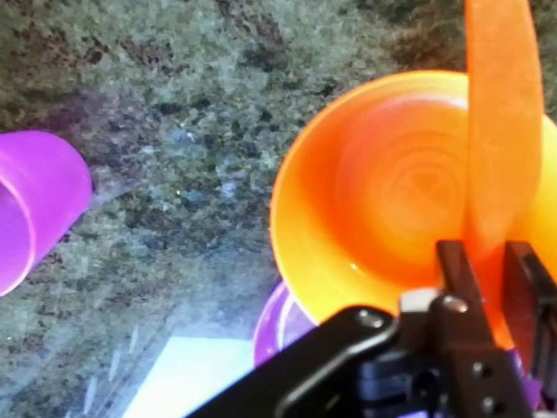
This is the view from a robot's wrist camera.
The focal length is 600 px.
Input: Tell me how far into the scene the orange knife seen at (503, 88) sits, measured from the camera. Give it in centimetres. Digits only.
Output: 14.7
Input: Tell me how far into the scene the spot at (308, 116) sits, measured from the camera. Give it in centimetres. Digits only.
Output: 34.4
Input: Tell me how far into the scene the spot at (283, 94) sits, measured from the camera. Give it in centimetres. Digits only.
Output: 34.2
